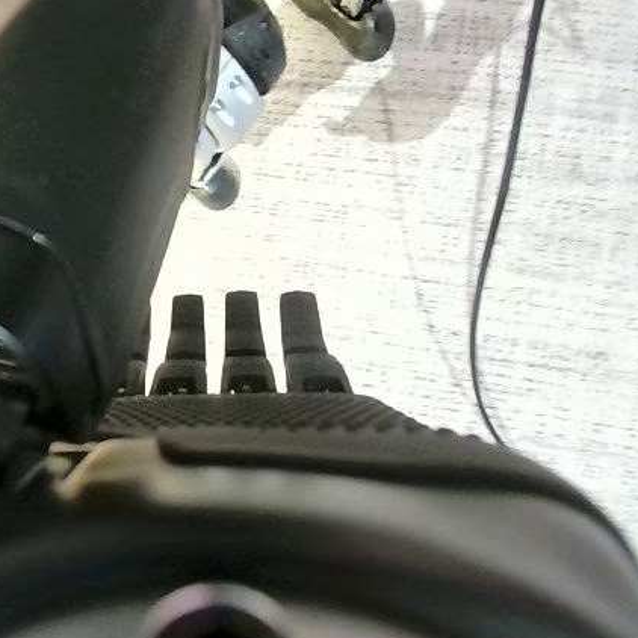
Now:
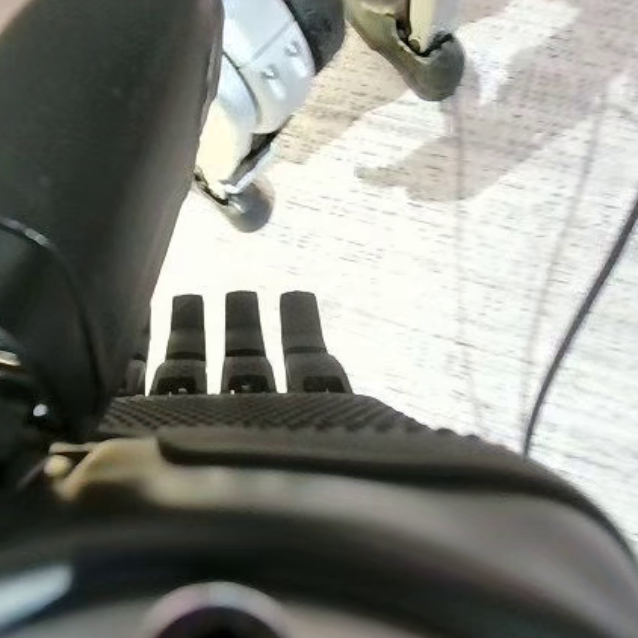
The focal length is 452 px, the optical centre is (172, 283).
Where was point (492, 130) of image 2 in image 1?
[432, 79]
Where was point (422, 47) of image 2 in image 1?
[353, 12]
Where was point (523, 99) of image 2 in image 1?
[458, 45]
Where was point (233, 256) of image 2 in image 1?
[210, 232]
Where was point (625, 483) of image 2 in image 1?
[584, 381]
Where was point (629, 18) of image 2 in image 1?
out of view
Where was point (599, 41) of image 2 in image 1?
out of view
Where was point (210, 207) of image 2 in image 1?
hidden
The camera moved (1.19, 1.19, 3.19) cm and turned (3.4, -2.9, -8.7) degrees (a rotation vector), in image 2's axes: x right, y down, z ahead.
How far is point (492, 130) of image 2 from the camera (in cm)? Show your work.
Match in image 1: (432, 79)
Lens distortion: small
With the camera's turn undone = (432, 79) rotated by (-3.4, 2.9, 8.7) degrees = (484, 148)
Disparity in y = 148 − 130 = 18 px
Pixels from centre = 148 − 283 = -135 px
Depth = (focal length × move down − pixels from centre × move ahead) ÷ disparity = (452 × 1.19 − (-135) × 3.19) ÷ 18 = (537.88 − (-430.65)) ÷ 18 = 968.53 ÷ 18 = 53.8 cm
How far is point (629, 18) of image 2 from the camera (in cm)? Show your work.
Match in image 1: out of view, so can't triangulate
Depth by eye ≈ 51.8 cm
